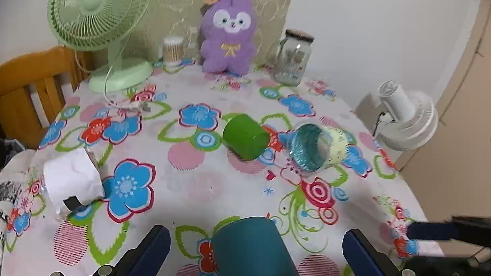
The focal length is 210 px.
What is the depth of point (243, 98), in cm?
41.3
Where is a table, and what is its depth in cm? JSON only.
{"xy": [192, 178], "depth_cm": 25.7}
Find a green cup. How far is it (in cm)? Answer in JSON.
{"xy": [246, 136], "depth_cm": 26.6}
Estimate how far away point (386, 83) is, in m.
0.621
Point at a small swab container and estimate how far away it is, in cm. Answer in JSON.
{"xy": [173, 50], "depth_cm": 43.9}
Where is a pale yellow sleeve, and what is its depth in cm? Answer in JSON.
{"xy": [337, 147], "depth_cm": 27.2}
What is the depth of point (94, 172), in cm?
17.2
